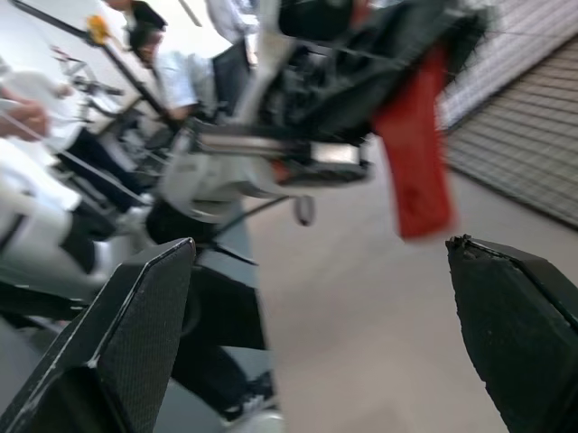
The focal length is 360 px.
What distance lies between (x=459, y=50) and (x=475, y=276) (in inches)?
2.30

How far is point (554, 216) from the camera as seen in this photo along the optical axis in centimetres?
22.5

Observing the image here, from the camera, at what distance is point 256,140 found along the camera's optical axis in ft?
0.452

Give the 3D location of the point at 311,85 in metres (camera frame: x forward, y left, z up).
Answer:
(0.133, -0.010, 0.049)

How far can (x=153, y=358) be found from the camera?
0.239 ft

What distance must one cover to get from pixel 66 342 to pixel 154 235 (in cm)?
25.2

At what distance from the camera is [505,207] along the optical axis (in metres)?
0.249

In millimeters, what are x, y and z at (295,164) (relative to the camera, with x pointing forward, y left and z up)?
(144, -4, 21)

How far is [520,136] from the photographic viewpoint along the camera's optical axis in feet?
0.933

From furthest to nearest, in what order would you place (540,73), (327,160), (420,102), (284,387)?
1. (540,73)
2. (284,387)
3. (327,160)
4. (420,102)

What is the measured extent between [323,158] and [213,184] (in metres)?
0.127

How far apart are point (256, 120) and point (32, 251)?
0.668 feet

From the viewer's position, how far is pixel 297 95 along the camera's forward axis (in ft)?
0.457

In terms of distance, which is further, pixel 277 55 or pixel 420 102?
pixel 277 55

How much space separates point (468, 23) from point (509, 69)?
1.090 feet

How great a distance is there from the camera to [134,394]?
64 mm

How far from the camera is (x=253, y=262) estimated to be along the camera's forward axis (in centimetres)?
34.9

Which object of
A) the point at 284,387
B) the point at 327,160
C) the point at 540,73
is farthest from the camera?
the point at 540,73

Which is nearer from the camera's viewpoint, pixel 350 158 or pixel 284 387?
pixel 350 158

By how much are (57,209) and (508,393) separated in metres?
0.305

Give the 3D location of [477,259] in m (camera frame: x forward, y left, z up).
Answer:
(0.087, -0.047, -0.011)

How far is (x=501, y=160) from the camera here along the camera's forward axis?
0.912 feet

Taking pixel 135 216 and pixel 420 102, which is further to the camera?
pixel 135 216
